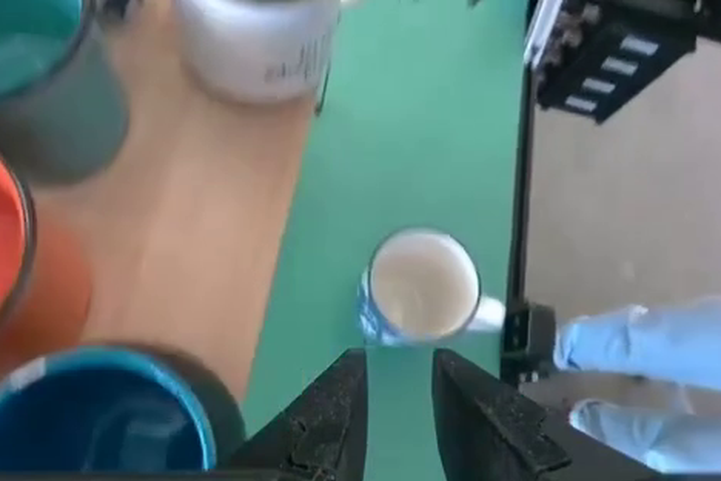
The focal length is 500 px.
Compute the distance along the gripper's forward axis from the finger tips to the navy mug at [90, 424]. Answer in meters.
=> I'd say 0.106 m.
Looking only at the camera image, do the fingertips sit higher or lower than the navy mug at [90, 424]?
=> The fingertips are higher in the camera image.
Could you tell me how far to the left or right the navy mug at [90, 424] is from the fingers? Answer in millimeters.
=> Best guess: 140 mm left.
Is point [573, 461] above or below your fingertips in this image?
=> Point [573, 461] appears below the fingertips in the image.
